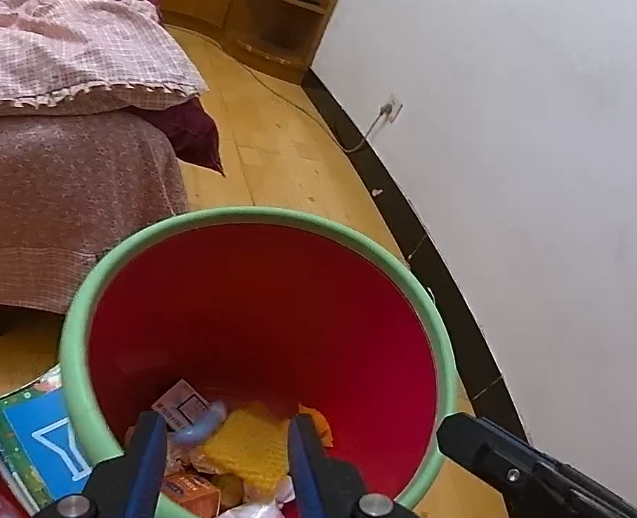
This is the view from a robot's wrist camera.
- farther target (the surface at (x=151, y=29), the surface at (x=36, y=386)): the surface at (x=151, y=29)
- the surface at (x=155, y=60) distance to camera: 51.4 centimetres
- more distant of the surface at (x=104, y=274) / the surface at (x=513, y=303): the surface at (x=513, y=303)
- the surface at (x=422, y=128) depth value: 136.9 centimetres
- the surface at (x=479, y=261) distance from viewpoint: 113.2 centimetres
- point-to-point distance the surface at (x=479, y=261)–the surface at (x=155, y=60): 93.7 centimetres
